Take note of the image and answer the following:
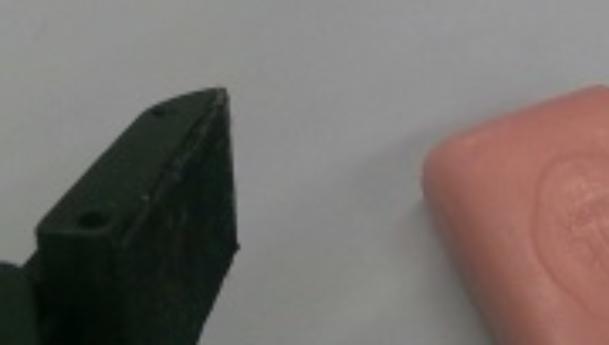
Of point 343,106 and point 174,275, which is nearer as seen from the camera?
point 174,275

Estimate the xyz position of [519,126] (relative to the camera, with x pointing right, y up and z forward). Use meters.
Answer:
(0.049, 0.010, 0.163)

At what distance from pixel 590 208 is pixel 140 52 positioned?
0.426 feet

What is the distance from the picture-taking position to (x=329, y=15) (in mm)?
216

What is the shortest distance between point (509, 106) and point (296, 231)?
67 millimetres

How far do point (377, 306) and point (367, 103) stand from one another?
0.185 ft

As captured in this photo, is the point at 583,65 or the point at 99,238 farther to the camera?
the point at 583,65

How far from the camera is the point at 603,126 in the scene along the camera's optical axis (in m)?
0.16

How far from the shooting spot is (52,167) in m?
0.20

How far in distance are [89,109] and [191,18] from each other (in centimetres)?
3.9

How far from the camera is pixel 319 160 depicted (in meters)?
0.19

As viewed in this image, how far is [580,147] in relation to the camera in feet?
0.52

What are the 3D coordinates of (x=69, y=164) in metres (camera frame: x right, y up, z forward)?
(-0.060, 0.003, 0.197)

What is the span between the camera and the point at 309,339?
0.17 meters

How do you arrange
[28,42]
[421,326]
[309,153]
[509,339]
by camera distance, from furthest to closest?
[28,42] → [309,153] → [421,326] → [509,339]

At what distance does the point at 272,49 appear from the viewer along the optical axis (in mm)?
211

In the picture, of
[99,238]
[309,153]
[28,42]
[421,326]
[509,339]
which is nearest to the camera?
[99,238]

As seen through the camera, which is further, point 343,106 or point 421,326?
point 343,106

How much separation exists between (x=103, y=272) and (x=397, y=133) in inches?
5.23

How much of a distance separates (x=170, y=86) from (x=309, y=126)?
0.04 m

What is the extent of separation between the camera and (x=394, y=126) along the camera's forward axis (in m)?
0.20

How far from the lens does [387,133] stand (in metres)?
0.20

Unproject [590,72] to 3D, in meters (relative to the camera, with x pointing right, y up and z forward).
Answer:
(0.082, 0.028, 0.200)
